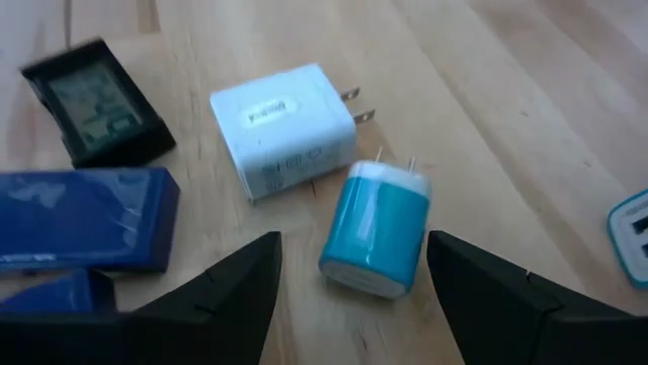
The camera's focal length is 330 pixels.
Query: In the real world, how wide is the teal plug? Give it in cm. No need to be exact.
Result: roughly 3 cm
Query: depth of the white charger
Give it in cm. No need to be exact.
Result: I'd estimate 11 cm.
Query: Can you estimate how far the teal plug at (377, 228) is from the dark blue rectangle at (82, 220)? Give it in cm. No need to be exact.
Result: Somewhere around 9 cm.
